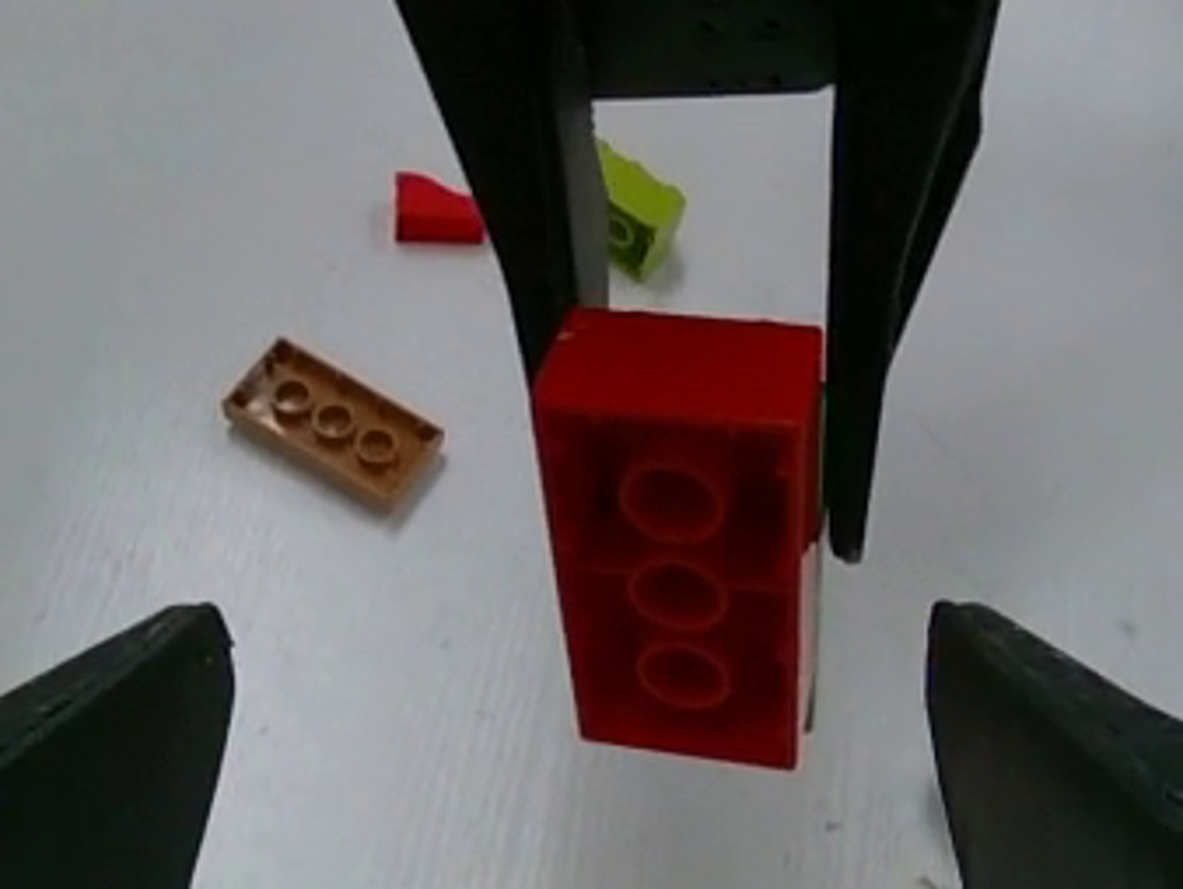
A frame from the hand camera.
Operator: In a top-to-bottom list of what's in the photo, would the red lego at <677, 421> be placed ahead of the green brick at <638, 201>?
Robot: no
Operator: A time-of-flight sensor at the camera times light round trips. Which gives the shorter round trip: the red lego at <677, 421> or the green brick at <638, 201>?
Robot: the red lego
